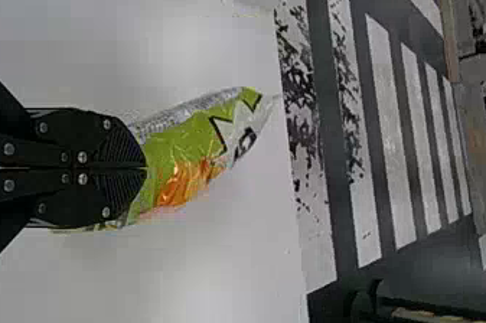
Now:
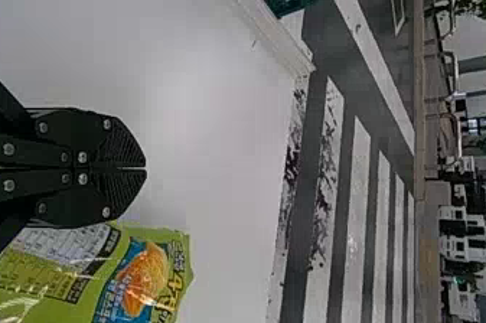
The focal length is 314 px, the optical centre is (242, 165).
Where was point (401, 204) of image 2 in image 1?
[436, 93]
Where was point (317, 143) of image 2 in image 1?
[330, 57]
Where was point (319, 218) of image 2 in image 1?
[349, 132]
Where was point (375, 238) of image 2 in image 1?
[413, 135]
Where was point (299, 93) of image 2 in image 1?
[297, 10]
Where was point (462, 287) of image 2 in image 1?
out of view
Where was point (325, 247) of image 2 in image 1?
[361, 158]
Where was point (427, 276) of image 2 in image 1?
[478, 158]
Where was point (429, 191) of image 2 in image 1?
[465, 70]
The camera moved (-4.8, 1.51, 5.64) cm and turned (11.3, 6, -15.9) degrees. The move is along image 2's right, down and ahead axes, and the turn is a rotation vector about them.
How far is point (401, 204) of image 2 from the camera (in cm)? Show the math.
Match in image 1: (436, 93)
Lens distortion: small
Corrected for the turn = (436, 93) rotated by (-11.3, -6, 15.9) degrees = (395, 205)
Parallax in x = 395 - 401 = -6 px, too small to triangulate
Depth ≈ 485.5 cm
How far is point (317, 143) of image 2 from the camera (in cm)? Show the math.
Match in image 1: (330, 57)
Lens distortion: small
Corrected for the turn = (330, 57) rotated by (-11.3, -6, 15.9) degrees = (309, 145)
Parallax in x = 309 - 317 = -8 px, too small to triangulate
Depth ≈ 249.0 cm
